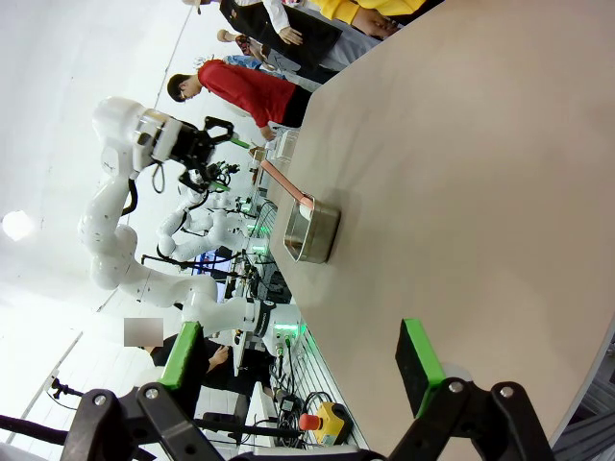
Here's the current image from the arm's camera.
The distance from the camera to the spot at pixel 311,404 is 90.2 centimetres.
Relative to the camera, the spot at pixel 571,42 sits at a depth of 20.3 centimetres.
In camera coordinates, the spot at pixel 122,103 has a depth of 61.1 centimetres.
